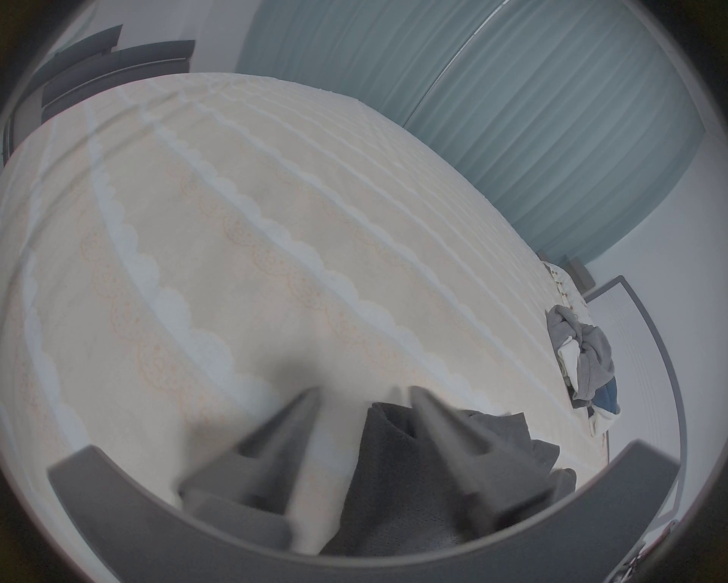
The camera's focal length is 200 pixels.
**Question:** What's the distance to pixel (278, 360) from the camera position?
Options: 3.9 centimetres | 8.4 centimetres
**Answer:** 8.4 centimetres

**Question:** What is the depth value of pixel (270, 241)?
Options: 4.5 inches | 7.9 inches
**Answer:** 4.5 inches

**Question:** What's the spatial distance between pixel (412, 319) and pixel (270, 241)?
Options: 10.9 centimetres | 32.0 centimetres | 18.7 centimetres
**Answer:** 10.9 centimetres

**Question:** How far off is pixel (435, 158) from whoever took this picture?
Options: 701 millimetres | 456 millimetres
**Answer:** 701 millimetres

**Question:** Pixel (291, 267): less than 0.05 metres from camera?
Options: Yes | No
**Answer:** No

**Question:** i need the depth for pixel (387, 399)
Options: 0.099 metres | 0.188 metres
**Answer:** 0.099 metres

